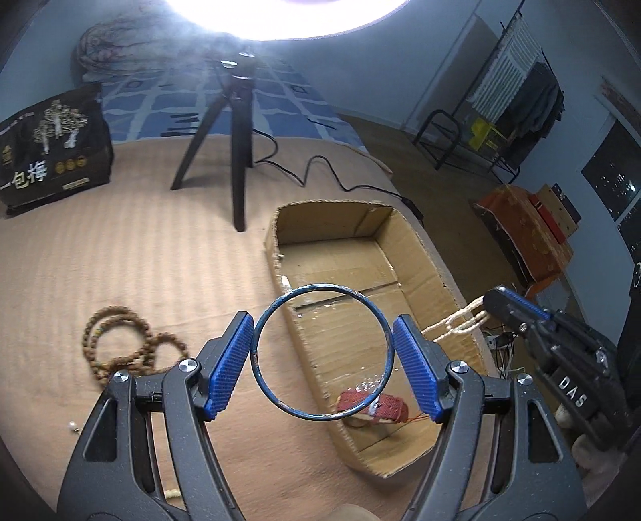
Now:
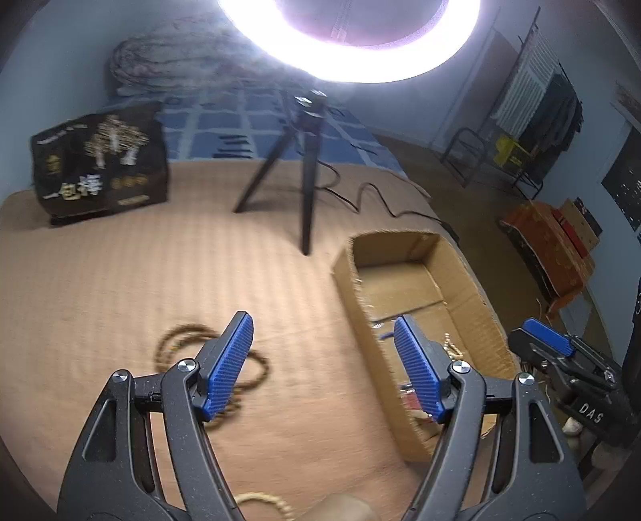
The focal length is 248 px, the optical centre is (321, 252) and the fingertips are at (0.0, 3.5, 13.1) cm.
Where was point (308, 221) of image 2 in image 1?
[241, 194]
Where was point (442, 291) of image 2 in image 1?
[396, 271]
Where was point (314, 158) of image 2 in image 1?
[248, 127]
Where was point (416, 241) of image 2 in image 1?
[364, 214]
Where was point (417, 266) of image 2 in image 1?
[367, 243]
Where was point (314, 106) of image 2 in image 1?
[239, 68]
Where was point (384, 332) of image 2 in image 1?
[318, 317]
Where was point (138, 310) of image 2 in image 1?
[71, 294]
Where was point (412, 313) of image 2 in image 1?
[358, 295]
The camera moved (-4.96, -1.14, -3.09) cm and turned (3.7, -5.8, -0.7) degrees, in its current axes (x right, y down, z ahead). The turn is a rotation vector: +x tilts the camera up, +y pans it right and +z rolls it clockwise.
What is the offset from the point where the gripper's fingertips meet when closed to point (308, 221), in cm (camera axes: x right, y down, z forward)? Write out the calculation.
Match in image 1: (241, 194)
Lens distortion: too large to triangulate
Depth ≈ 31.1 cm
Right of the camera = (x − centre x) × depth ÷ focal length = (308 − 321) × 31.1 ÷ 248 = -1.6 cm
Down from the camera = (y − centre y) × depth ÷ focal length = (221 − 252) × 31.1 ÷ 248 = -3.9 cm
From the fingertips = (right, down, depth) − fingertips = (-1.6, -3.9, 31.1) − (0.0, 3.5, 13.1) = (-1.6, -7.4, 18.0) cm
Is that point where the fingertips would close? no
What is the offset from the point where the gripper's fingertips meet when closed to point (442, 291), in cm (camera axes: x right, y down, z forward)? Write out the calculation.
Match in image 1: (396, 271)
Lens distortion: too large to triangulate
Depth ≈ 33.0 cm
Right of the camera ≈ 17.7 cm
Down from the camera ≈ 5.7 cm
From the fingertips = (right, down, depth) − fingertips = (17.7, 5.7, 33.0) − (0.0, 3.5, 13.1) = (17.7, 2.2, 19.9) cm
Is that point where the fingertips would close? no
